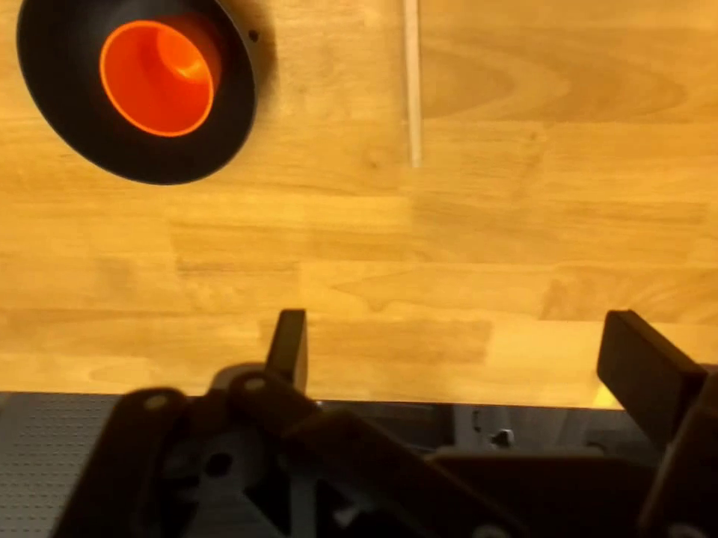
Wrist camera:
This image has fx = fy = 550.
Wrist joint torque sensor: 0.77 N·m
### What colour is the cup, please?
The cup is bright orange.

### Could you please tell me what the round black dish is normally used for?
It is normally used for holding or serving food.

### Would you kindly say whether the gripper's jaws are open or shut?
They are open.

### Range to the cup at (157, 78), in inches? A rough figure will do. Use a full sentence.
The cup at (157, 78) lies at roughly 18 inches from the camera.

### distance the point at (686, 262) and the cup at (157, 78)
(Unit: inches) A rough figure will do. Use a full sentence.
Measured point to point, the point at (686, 262) and the cup at (157, 78) are 21 inches apart.

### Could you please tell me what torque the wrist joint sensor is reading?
The wrist joint torque sensor is reading 0.77 N·m.

### If you measured from the camera, how much farther would the point at (483, 330) be than the point at (631, 401), in inches? A rough figure will do. Use a full sentence.
The extra depth of the point at (483, 330) over the point at (631, 401) is 19 inches.

